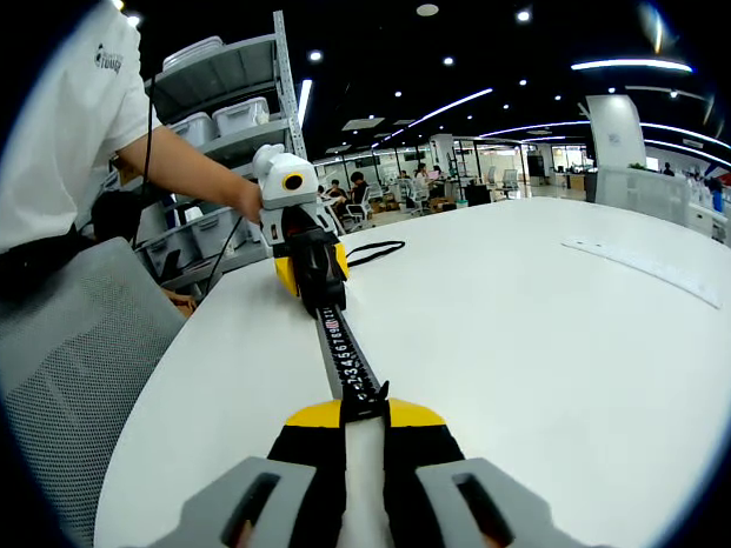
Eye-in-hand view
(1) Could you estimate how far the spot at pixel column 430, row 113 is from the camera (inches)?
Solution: about 184.0 inches
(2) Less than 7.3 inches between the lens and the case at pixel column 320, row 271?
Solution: no
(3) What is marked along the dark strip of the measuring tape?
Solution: White numbers and tick marks
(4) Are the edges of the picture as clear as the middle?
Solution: No, the corners are dark and the nearest parts at the bottom are blurry.
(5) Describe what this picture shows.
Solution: A gripper in the foreground holds the end of a measuring tape stretched over a white table, while a person in a white shirt holds a similar device at the other end in a large office.
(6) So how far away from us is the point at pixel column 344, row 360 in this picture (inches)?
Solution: about 6.0 inches
